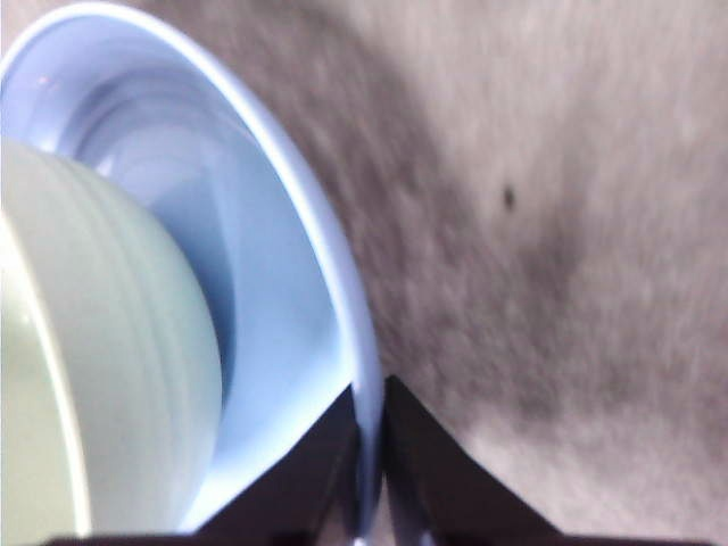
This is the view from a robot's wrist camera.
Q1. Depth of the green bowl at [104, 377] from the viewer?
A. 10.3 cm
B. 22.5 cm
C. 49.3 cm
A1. A

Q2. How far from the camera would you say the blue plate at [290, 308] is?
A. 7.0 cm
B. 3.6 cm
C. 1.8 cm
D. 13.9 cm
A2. D

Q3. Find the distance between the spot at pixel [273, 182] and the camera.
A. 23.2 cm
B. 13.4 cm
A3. B

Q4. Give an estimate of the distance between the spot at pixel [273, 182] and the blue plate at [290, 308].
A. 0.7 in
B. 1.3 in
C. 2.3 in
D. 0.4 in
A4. B

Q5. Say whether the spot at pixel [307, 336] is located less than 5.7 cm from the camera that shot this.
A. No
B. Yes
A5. A

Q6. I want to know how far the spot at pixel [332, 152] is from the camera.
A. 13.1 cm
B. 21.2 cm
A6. A

